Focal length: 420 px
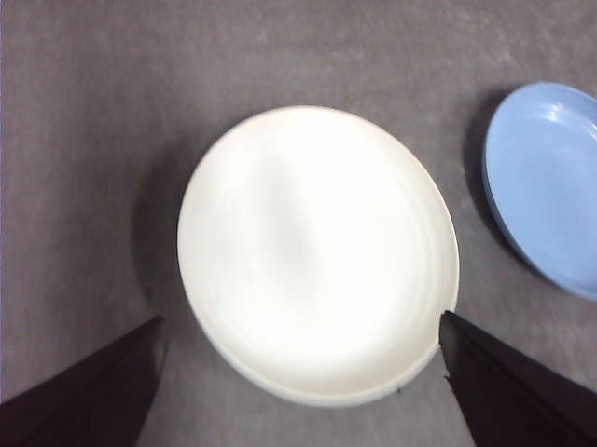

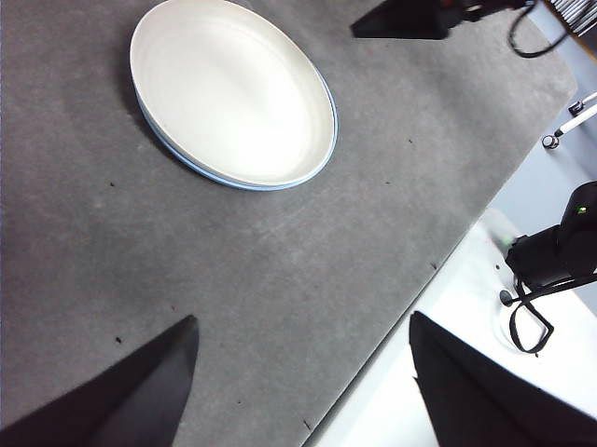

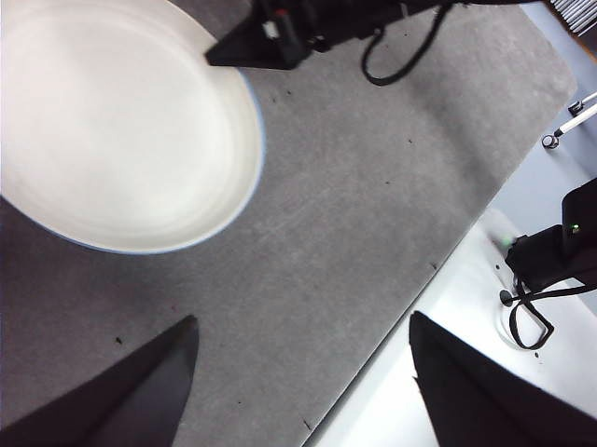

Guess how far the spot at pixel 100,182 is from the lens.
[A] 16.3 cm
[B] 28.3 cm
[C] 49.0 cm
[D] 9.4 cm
B
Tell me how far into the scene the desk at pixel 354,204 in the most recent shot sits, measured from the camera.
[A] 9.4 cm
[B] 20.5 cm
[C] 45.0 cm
C
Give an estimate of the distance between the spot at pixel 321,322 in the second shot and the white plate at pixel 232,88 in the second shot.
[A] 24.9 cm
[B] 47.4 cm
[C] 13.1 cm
A
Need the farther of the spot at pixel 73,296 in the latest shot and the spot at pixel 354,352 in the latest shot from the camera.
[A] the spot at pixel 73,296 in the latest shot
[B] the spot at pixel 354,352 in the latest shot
B
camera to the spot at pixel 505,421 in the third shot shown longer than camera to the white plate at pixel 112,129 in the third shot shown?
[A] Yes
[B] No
B
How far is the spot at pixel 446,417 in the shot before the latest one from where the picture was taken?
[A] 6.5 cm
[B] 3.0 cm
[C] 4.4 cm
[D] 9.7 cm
D
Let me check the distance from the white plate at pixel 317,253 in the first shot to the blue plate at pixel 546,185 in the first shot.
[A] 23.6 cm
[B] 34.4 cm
A
